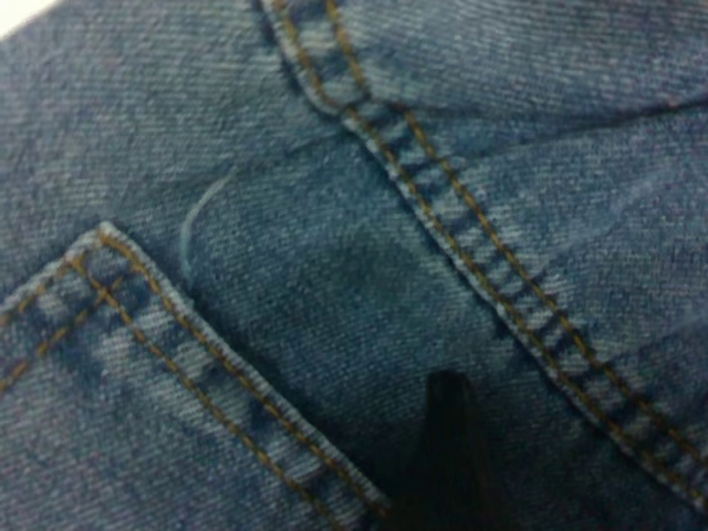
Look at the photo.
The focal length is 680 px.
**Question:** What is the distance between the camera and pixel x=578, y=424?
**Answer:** Estimated at 0.107 metres.

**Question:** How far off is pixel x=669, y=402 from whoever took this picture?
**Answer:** Roughly 0.105 metres from the viewpoint.

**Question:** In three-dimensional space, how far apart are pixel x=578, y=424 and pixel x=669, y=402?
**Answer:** I get 0.014 metres.

